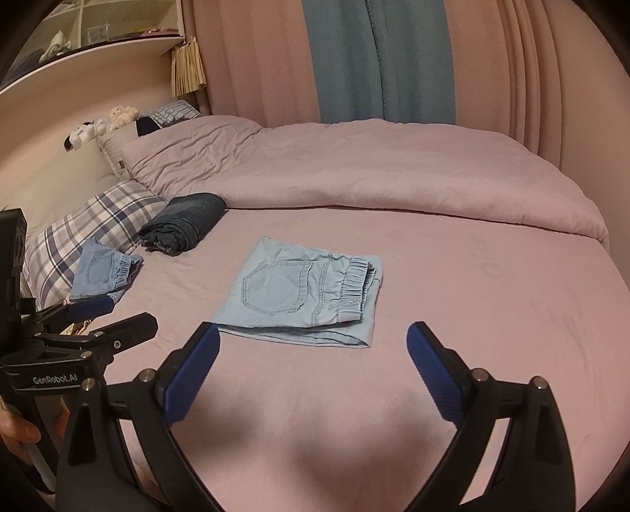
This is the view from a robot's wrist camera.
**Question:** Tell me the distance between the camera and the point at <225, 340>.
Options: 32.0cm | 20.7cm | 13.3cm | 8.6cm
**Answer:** 32.0cm

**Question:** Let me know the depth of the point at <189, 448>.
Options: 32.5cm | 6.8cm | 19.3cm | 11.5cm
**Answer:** 19.3cm

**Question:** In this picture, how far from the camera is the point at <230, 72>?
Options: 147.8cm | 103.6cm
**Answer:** 103.6cm

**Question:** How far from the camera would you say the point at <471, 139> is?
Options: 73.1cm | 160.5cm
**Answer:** 73.1cm

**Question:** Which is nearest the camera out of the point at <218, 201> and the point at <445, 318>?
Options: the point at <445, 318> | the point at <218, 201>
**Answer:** the point at <445, 318>

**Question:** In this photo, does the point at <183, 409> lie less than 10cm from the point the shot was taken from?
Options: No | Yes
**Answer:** Yes

